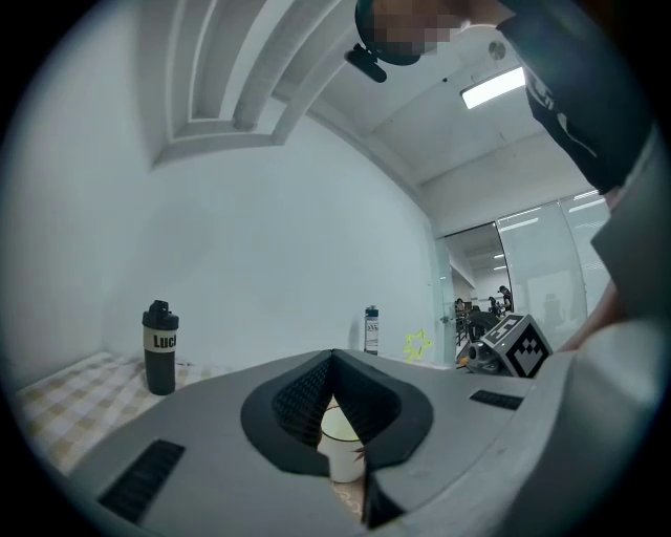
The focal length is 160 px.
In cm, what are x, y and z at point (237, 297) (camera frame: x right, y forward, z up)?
(-36.5, 52.3, -10.9)

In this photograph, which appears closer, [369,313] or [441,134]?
[369,313]

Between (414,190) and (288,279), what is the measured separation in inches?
109.71

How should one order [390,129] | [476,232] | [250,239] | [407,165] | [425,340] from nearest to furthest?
[250,239], [425,340], [390,129], [407,165], [476,232]

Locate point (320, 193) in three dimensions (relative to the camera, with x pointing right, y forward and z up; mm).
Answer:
(-96, 883, 441)

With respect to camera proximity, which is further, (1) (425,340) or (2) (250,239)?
(1) (425,340)

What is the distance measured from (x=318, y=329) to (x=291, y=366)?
26.40 inches

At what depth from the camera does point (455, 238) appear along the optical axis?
341.9cm

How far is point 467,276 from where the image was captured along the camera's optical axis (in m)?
3.930

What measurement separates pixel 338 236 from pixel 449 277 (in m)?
2.161

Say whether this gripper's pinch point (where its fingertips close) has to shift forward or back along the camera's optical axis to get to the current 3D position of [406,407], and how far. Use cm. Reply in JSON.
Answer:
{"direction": "back", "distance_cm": 7.0}

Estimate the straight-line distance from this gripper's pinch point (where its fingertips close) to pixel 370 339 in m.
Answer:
0.756

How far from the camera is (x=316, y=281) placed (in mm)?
752

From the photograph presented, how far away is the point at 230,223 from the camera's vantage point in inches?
21.62

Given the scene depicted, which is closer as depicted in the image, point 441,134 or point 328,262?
point 328,262

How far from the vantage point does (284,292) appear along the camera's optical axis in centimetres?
64.4

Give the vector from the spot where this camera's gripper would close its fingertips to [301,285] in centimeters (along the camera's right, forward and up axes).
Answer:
(-16.6, 58.7, -2.7)

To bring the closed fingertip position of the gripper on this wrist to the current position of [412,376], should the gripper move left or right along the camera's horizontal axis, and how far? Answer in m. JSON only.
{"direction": "right", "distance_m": 0.027}

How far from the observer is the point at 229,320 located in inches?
19.19

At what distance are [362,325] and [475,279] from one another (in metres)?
5.645

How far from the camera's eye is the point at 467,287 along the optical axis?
13.488ft

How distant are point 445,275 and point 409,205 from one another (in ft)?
3.848

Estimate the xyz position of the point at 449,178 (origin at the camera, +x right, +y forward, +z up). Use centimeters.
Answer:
(208.5, 233.8, 165.3)

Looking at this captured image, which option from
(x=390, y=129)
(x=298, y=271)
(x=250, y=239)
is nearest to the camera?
(x=250, y=239)

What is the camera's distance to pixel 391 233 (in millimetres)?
1317

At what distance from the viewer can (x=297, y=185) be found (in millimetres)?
790

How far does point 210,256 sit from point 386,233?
118.7cm
